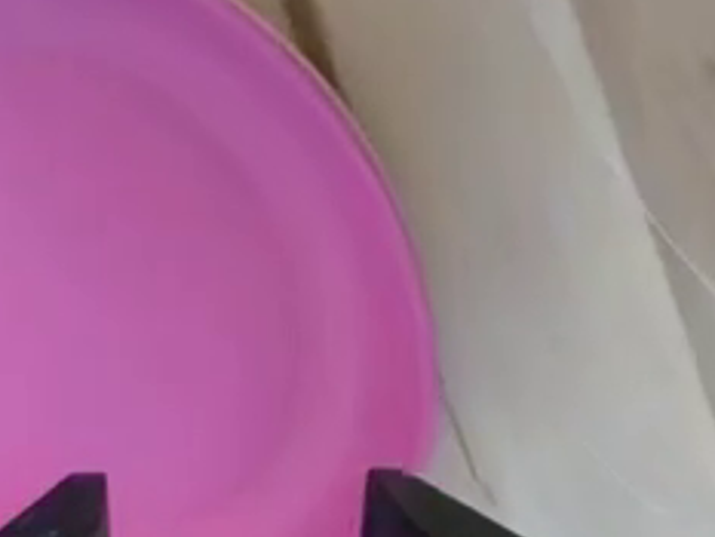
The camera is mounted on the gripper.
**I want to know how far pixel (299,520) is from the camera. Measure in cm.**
23.8 cm

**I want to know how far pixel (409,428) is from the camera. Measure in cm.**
21.3 cm

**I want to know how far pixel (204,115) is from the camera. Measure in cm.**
20.9 cm

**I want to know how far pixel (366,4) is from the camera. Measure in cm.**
21.4 cm

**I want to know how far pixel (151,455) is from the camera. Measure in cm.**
24.8 cm

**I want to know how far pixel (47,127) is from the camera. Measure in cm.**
21.9 cm

